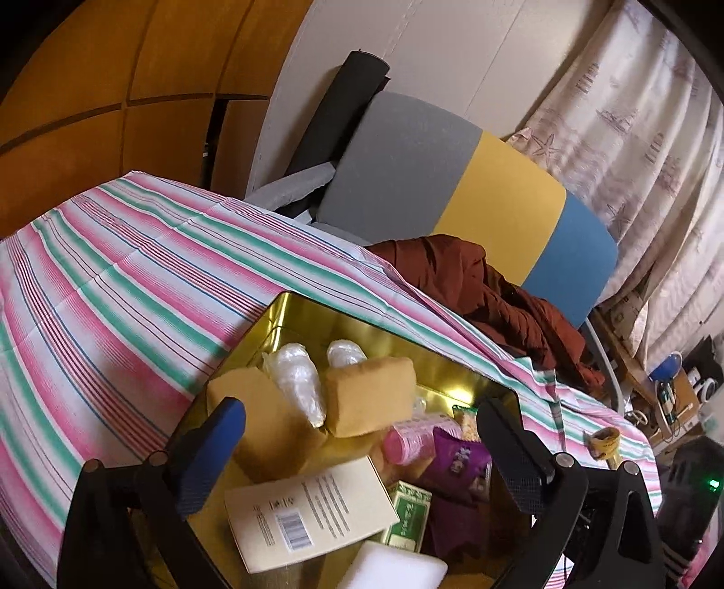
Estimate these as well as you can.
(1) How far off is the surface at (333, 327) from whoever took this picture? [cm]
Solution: 27 cm.
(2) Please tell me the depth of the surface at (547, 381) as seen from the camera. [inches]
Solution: 15 in.
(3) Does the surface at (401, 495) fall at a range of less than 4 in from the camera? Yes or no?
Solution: No.
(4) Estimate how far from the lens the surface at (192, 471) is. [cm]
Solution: 6 cm.
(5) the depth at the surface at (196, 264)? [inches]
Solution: 12 in.
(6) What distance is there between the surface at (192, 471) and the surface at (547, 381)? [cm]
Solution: 50 cm.
